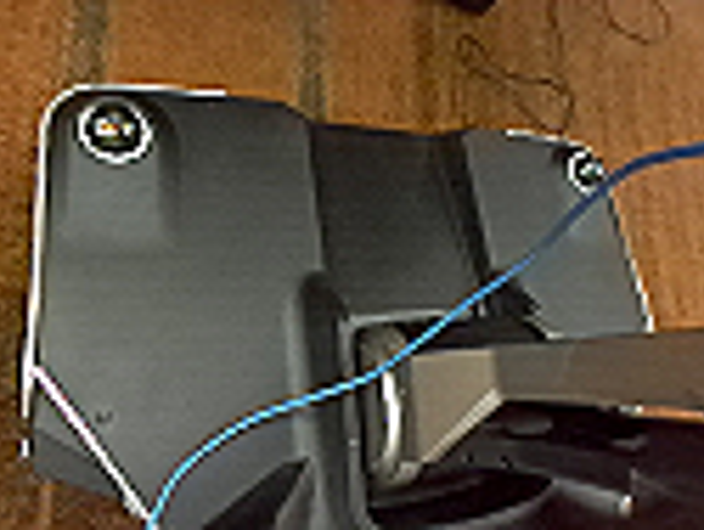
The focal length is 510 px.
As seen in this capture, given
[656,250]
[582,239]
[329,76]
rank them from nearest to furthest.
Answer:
1. [582,239]
2. [329,76]
3. [656,250]

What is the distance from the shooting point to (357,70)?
0.88m

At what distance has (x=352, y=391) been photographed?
40.6 centimetres

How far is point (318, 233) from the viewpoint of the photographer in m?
0.48

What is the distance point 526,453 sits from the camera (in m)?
0.31

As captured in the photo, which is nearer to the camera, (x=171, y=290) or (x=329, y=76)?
(x=171, y=290)

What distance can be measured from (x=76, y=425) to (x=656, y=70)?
4.556 feet

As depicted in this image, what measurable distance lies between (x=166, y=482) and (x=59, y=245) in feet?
0.64

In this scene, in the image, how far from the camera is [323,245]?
481 mm

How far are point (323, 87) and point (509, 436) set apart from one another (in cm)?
67.9

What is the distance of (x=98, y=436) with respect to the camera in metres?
0.38

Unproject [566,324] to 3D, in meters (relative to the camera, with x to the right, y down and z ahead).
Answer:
(0.244, 0.067, 0.566)

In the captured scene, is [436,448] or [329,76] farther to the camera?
[329,76]

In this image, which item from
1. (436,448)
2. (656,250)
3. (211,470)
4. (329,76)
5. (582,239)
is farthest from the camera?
(656,250)

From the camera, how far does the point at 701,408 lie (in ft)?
0.64

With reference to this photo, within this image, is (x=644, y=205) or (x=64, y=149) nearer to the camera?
(x=64, y=149)

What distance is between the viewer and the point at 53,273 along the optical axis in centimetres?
40.1

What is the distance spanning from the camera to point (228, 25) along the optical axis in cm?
80.5

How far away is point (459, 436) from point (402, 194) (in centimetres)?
31.4

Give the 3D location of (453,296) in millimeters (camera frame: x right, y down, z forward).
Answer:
(112, 34, 554)

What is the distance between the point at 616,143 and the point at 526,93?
0.26 meters

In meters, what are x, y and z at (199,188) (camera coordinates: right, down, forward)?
(-0.133, -0.067, 0.460)

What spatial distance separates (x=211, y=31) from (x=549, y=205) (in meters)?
0.56
